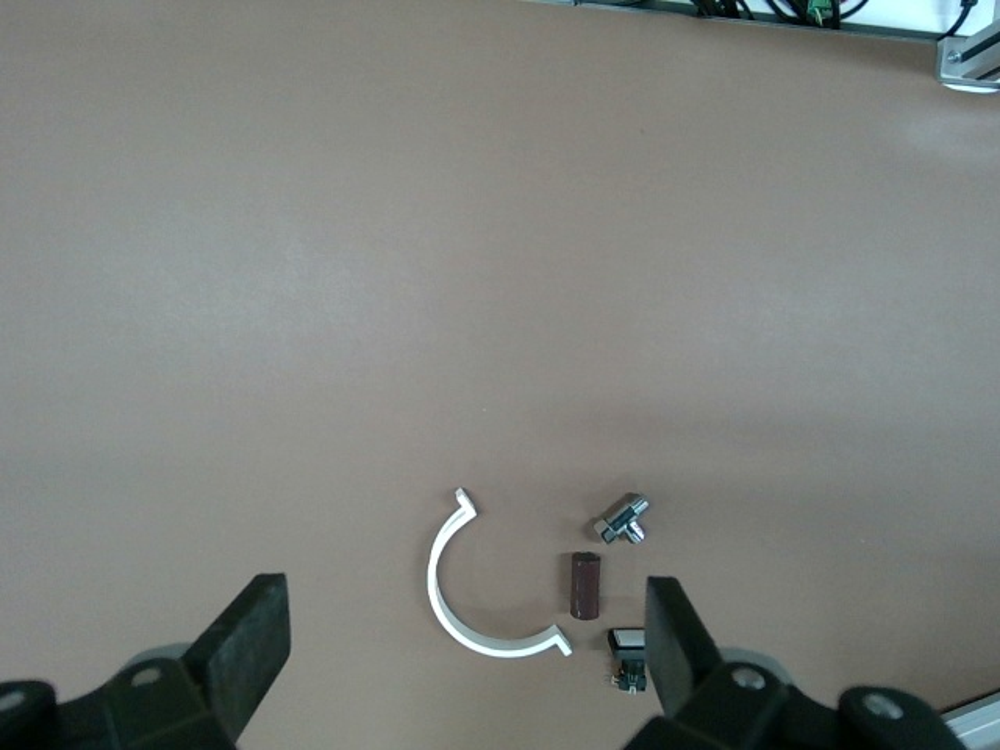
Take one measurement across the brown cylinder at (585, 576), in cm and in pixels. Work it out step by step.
True size ≈ 6.6 cm
Edges: (585, 552), (585, 619)
Size in pixels = 619 - 552 = 67 px
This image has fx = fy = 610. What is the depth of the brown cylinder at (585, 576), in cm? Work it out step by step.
Depth = focal length · true size / size in pixels = 610 · 6.6 / 67 = 60.1 cm
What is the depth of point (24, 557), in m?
0.594
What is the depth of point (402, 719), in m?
0.625
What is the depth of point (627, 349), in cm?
61.6
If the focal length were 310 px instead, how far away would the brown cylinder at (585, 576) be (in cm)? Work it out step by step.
Depth = focal length · true size / size in pixels = 310 · 6.6 / 67 = 30.5 cm
